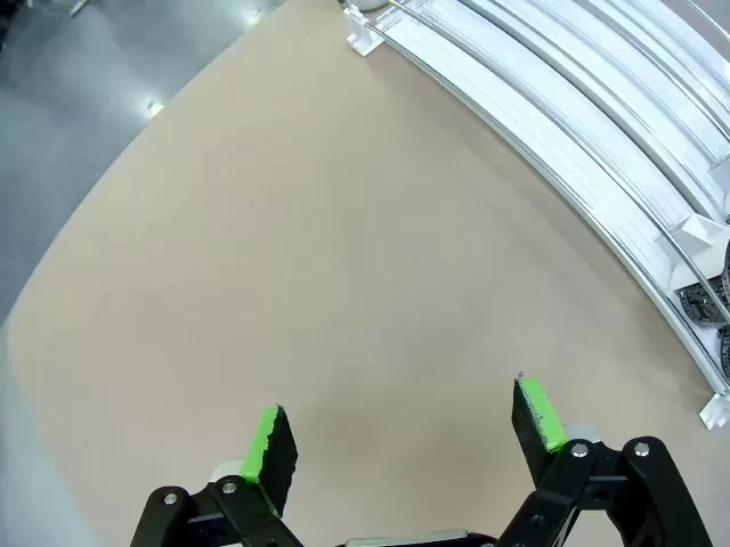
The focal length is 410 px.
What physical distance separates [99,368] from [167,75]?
5.173ft

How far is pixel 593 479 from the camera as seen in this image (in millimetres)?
84

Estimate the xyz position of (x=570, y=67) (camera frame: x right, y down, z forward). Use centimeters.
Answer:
(14.3, -14.7, 23.6)

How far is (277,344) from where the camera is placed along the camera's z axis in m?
0.263

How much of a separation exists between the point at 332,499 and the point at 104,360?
0.218 metres

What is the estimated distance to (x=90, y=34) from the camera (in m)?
1.635

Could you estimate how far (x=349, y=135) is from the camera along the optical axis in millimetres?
268

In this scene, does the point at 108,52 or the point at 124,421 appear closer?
the point at 124,421

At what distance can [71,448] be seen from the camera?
0.299 m

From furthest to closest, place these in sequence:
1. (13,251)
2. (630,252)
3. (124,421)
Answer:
(13,251) > (124,421) > (630,252)

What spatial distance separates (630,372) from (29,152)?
2.505 metres

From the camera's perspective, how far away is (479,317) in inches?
9.41

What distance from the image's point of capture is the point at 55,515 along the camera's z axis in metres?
0.300

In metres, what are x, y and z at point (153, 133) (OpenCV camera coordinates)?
(-0.181, -0.124, 0.307)

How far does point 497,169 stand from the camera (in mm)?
245

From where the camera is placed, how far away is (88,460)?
0.293 meters

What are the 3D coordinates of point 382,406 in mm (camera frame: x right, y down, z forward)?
(11, 78, 246)

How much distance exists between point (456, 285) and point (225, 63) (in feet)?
0.845

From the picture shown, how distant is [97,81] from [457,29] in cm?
202.5

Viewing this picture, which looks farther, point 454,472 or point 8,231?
point 8,231

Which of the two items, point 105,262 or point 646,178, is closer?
point 646,178

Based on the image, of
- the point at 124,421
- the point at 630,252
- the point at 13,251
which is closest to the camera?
the point at 630,252

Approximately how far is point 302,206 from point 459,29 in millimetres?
172
